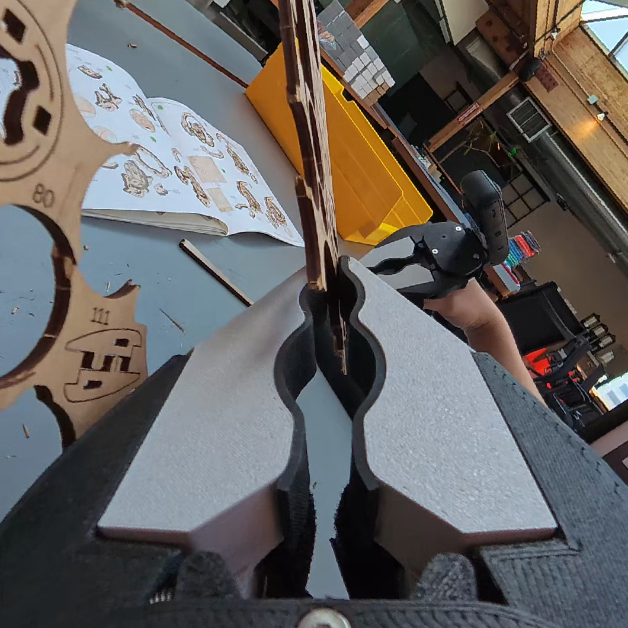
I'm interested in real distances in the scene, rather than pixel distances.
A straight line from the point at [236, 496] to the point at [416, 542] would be 2.7 centimetres long.
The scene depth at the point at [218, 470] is 7.4 centimetres.
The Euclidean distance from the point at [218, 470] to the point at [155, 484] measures 0.9 centimetres.
